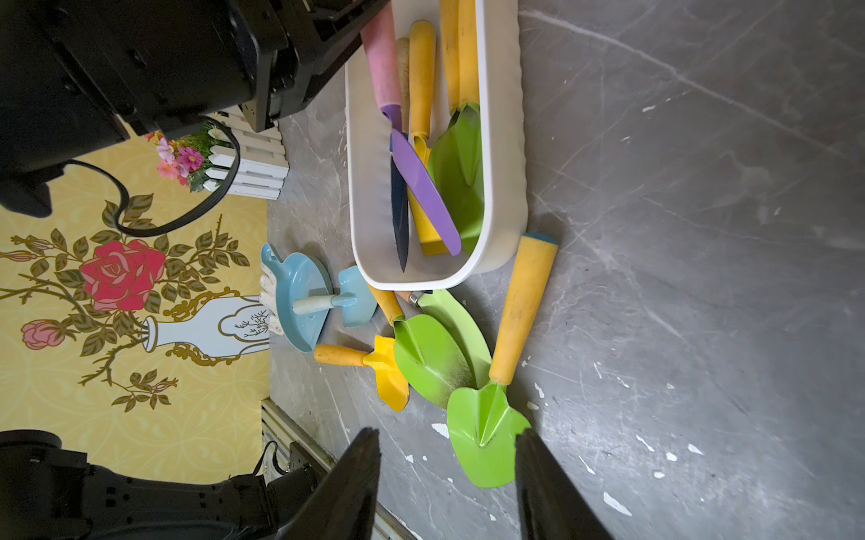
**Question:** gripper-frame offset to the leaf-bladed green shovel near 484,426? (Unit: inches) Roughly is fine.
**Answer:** right: 1 in / down: 5 in / forward: 4 in

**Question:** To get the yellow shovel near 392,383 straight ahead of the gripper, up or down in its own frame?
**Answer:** down

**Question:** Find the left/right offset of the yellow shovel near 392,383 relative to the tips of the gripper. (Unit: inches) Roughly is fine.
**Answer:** left: 2 in

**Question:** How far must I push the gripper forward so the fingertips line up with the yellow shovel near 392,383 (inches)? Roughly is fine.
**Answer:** approx. 8 in

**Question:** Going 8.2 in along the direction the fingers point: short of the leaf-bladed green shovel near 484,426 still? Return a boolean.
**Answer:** false

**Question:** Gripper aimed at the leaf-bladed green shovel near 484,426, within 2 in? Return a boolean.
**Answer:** false

